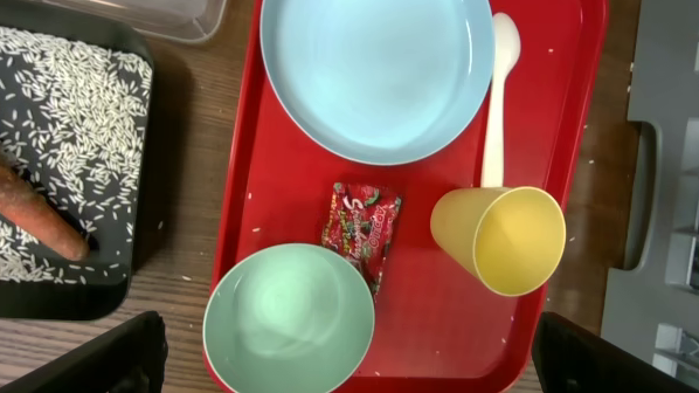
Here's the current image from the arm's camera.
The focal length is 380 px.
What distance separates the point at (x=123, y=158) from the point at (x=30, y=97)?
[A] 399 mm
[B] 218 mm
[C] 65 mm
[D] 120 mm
C
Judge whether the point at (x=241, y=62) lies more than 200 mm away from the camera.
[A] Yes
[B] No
A
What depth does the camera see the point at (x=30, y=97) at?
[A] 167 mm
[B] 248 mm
B
